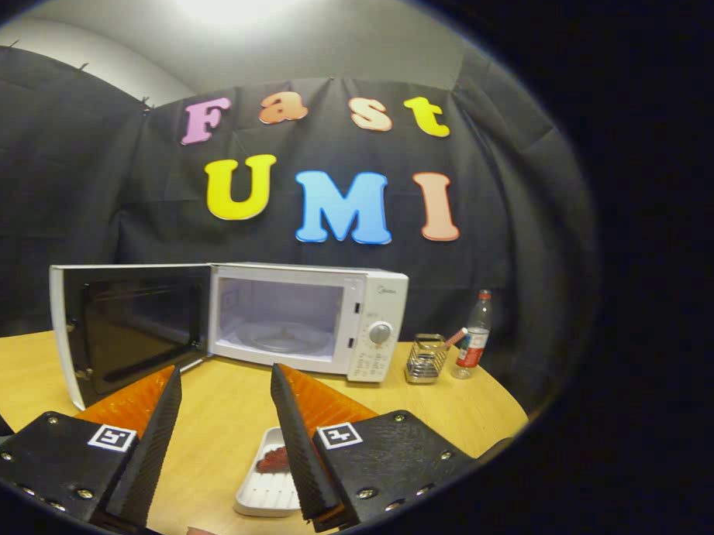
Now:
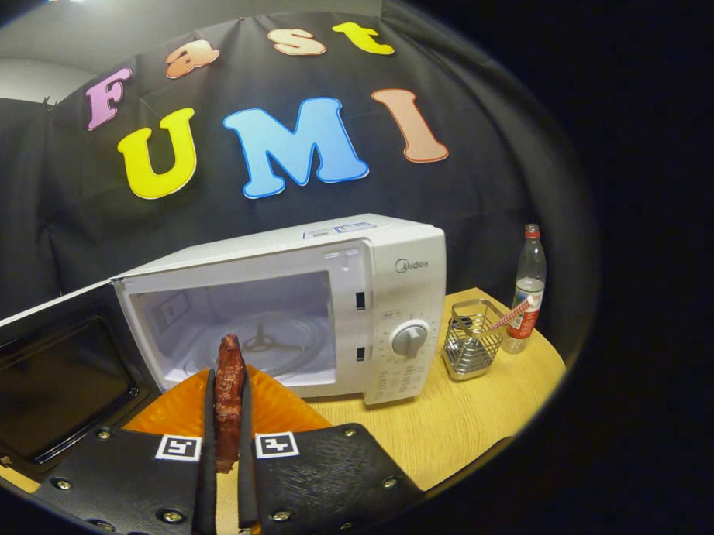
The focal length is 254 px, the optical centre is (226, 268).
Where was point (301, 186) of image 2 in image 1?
[338, 241]
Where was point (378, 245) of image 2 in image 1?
[371, 277]
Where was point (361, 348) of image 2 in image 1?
[351, 339]
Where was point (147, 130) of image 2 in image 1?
[234, 162]
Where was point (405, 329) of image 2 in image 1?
[378, 325]
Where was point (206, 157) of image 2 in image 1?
[275, 199]
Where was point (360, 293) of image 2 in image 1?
[357, 303]
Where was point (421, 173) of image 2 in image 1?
[431, 247]
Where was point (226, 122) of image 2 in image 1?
[298, 177]
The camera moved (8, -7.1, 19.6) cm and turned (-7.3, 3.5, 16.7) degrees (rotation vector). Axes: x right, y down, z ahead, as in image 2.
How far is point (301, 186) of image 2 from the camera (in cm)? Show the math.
In image 1: (338, 241)
Lens distortion: too large to triangulate
Depth by eye ≈ 60.0 cm
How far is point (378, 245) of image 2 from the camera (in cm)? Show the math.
In image 1: (371, 277)
Lens distortion: too large to triangulate
Depth by eye ≈ 17.4 cm
